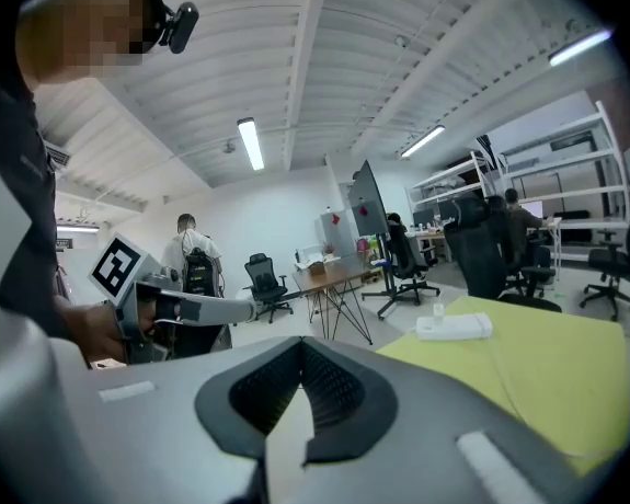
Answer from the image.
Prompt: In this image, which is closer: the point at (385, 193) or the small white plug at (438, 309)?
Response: The small white plug at (438, 309)

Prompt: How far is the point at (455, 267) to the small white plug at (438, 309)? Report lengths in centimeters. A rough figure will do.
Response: 315 centimeters

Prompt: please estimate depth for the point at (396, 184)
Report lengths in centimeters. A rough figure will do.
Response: 374 centimeters

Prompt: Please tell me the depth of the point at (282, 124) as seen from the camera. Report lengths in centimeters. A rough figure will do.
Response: 205 centimeters

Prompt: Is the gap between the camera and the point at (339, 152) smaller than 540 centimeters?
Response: Yes

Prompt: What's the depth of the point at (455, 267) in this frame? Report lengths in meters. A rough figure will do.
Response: 2.57 meters

